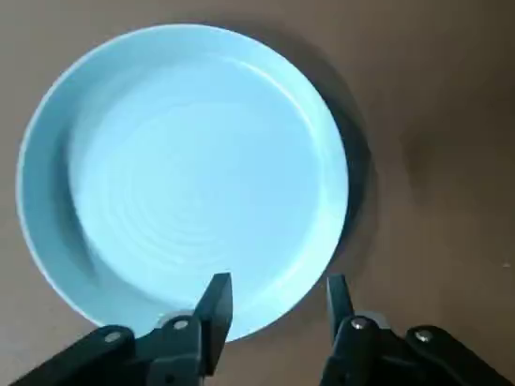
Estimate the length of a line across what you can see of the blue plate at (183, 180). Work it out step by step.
Physical span ≈ 18.8 cm
Edge pixels: (17, 168), (348, 192)
Span in the image = √((348 − 17)² + (192 − 168)²) = 332 px
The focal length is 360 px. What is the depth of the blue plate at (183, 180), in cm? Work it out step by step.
Depth = focal length × physical span / span in the image = 360 × 18.8 / 332 = 20.4 cm
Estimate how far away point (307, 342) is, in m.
0.232
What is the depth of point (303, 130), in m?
0.229
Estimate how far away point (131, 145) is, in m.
0.222
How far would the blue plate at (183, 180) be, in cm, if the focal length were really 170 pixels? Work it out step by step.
Depth = focal length × physical span / span in the image = 170 × 18.8 / 332 = 9.6 cm
